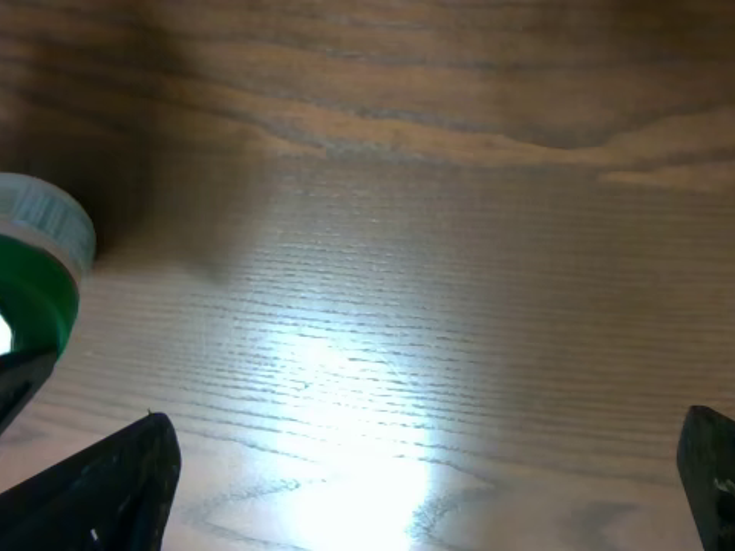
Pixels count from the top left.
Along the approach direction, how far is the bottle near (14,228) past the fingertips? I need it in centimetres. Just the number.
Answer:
12.6
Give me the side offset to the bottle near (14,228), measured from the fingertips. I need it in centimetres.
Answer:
17.4 left
